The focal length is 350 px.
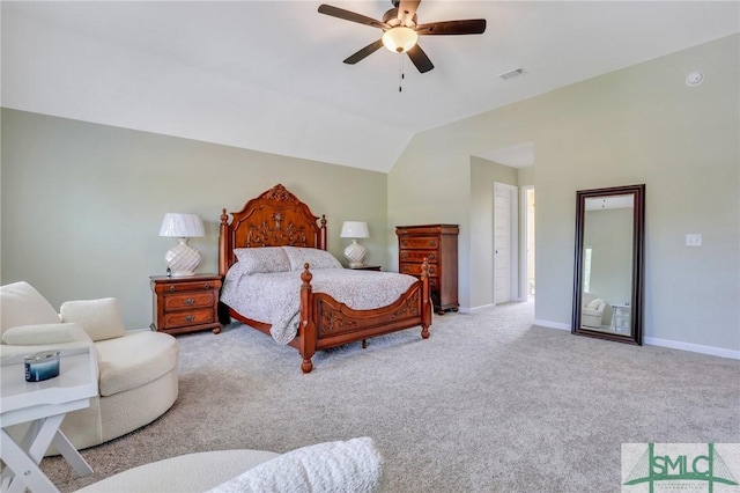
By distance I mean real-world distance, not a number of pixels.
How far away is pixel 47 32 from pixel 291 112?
8.21 feet

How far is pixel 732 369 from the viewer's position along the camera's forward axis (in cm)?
295

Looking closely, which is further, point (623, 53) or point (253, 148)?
point (253, 148)

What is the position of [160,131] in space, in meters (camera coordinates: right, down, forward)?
(-2.60, -1.43, 4.29)

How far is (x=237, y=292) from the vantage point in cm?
413

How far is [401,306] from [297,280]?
1169mm

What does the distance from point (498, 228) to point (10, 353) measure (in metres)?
6.15

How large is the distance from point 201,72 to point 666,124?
5.03 meters

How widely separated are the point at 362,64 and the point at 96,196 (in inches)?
131

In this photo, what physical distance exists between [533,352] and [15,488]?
12.0ft

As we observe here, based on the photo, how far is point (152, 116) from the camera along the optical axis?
13.5 feet

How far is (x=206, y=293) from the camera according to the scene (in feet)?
13.6

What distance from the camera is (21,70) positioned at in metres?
3.26

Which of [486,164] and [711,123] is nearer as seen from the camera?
[711,123]

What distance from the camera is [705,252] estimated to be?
11.2 ft

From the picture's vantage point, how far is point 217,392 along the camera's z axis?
2.54m

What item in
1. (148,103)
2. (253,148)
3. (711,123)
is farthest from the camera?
(253,148)

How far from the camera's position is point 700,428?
6.62ft

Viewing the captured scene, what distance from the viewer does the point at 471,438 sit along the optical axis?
1.95 m

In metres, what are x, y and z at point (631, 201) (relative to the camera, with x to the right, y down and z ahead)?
(2.91, -0.50, 3.85)

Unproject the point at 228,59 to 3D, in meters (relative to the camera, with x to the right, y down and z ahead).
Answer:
(-1.47, -1.93, 3.58)

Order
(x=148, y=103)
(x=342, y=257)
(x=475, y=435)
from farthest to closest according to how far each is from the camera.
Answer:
(x=342, y=257) > (x=148, y=103) > (x=475, y=435)

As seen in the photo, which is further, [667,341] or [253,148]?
[253,148]
